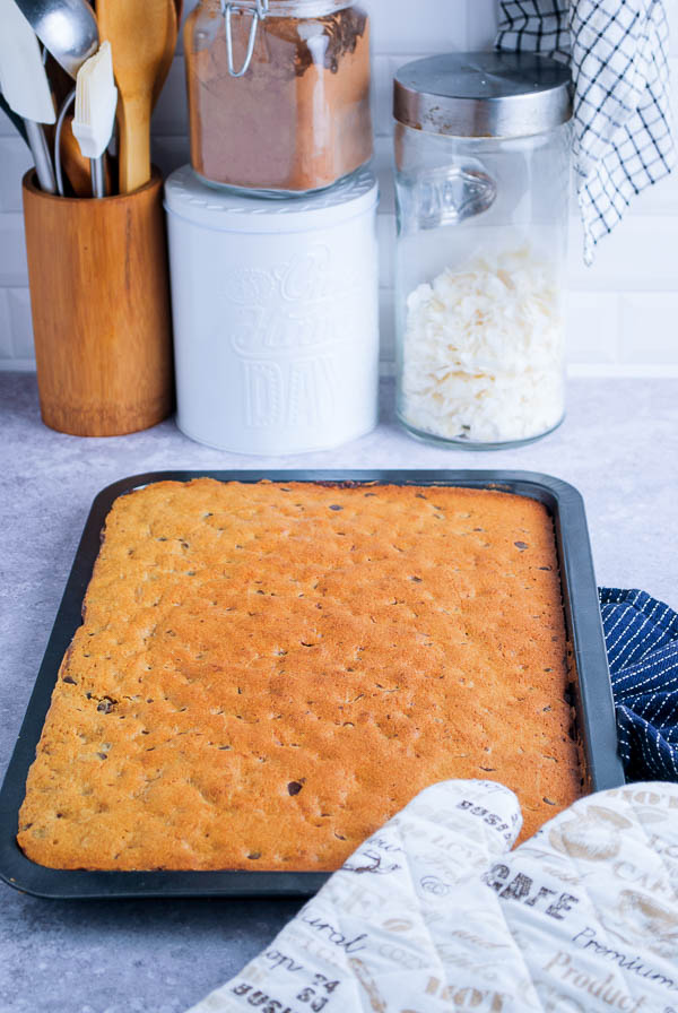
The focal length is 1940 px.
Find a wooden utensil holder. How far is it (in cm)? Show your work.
Location: (100, 310)
Edge pixels: (93, 199), (109, 434)
Span in pixels = √((109 - 93)² + (434 - 199)²) = 236 px
True span ≈ 15.3 cm
Depth = focal length × true span / span in pixels = 1940 × 15.3 / 236 = 125.8 cm
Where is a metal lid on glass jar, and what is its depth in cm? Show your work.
Location: (484, 95)
Edge pixels: (393, 95), (570, 93)
Span in pixels = √((570 - 393)² + (95 - 93)²) = 177 px
True span ≈ 10.8 cm
Depth = focal length × true span / span in pixels = 1940 × 10.8 / 177 = 118.4 cm
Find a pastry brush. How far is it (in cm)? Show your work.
Location: (95, 112)
Edge pixels: (94, 196), (103, 42)
Span in pixels = √((103 - 94)² + (196 - 42)²) = 154 px
True span ≈ 9.3 cm
Depth = focal length × true span / span in pixels = 1940 × 9.3 / 154 = 117.2 cm
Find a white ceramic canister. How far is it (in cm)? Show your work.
Location: (274, 315)
Edge pixels: (262, 198), (285, 451)
Span in pixels = √((285 - 262)² + (451 - 198)²) = 254 px
True span ≈ 16.3 cm
Depth = focal length × true span / span in pixels = 1940 × 16.3 / 254 = 124.5 cm
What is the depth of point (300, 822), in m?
0.955
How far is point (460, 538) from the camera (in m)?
1.146
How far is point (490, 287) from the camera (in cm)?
123.2
